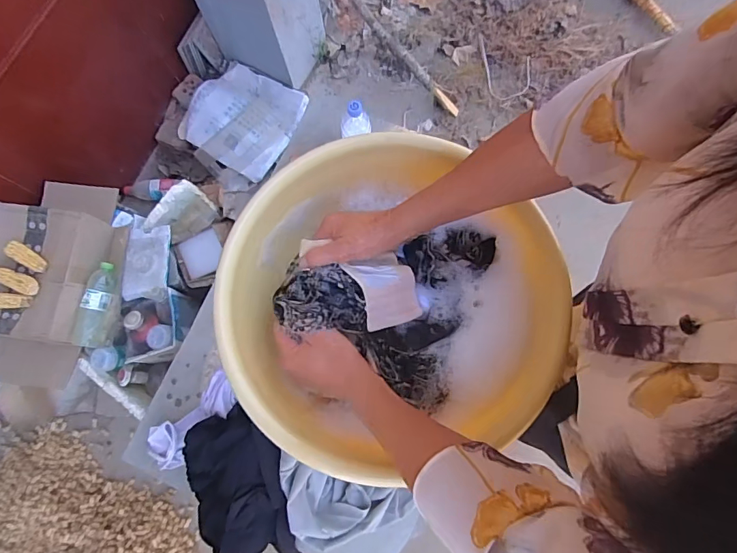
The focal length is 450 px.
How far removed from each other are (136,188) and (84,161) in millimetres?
227

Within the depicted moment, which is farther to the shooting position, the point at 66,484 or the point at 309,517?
the point at 66,484

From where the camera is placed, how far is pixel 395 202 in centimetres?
59.2

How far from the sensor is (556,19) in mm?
1669

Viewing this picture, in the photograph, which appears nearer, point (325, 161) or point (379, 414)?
point (379, 414)

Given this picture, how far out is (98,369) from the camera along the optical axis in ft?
3.704

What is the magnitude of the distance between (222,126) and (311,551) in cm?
128.6

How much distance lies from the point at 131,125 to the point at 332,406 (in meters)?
1.414

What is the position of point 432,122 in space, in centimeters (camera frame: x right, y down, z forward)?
(22.7, -54.8, 157.3)

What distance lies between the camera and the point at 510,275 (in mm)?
530

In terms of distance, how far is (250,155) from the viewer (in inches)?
59.72

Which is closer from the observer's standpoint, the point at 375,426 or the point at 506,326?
the point at 375,426

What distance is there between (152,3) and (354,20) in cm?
66.3

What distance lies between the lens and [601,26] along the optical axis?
5.455 feet

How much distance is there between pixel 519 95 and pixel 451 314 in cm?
136.6

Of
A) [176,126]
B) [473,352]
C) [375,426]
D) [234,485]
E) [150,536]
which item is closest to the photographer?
[375,426]

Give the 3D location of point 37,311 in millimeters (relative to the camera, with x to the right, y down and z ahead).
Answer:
(-792, 85, 1054)

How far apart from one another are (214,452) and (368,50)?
4.600ft

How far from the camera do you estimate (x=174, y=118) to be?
4.968 feet

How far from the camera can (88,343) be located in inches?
42.91

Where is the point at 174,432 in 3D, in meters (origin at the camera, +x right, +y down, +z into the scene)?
(-0.401, 0.322, 0.924)

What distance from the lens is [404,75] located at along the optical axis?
1588 mm

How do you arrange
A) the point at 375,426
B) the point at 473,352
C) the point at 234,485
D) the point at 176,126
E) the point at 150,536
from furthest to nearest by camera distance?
the point at 176,126
the point at 150,536
the point at 234,485
the point at 473,352
the point at 375,426
